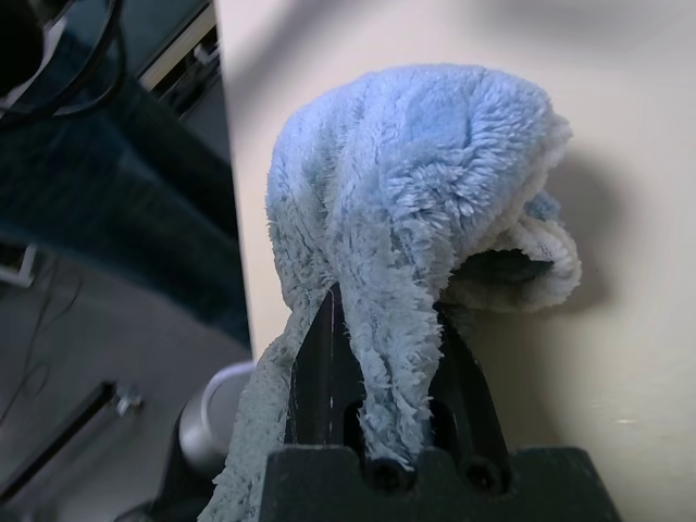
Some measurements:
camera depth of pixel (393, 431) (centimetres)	7.2
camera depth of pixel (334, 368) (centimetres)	8.1
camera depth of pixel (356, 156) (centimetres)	10.4
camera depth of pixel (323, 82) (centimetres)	22.6
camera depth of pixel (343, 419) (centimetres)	7.4
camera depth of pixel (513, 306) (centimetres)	11.7
